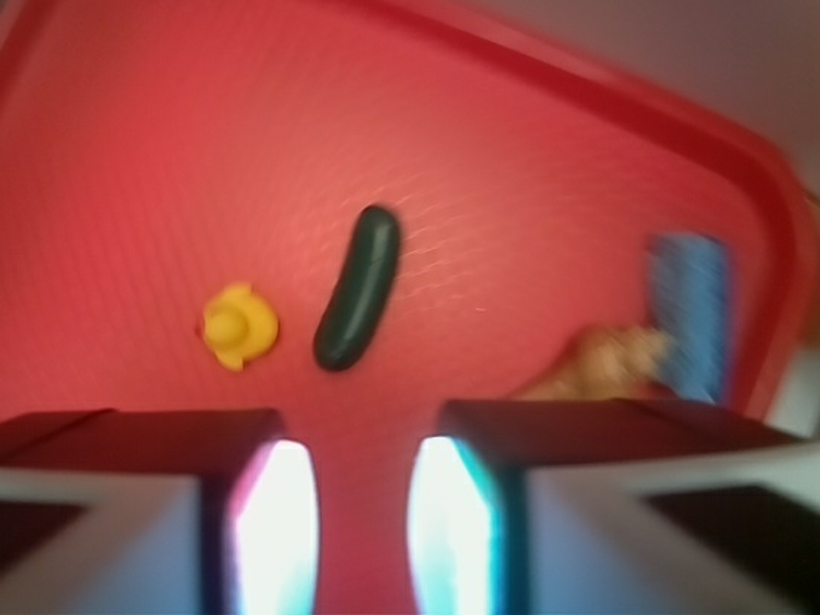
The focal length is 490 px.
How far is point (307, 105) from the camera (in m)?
0.233
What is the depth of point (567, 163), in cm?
22.5
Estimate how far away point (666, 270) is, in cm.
21.4
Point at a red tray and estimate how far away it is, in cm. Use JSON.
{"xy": [186, 107], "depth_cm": 23.6}
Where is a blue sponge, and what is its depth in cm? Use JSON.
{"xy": [690, 267], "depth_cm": 20.8}
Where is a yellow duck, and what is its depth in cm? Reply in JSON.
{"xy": [239, 326], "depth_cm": 20.7}
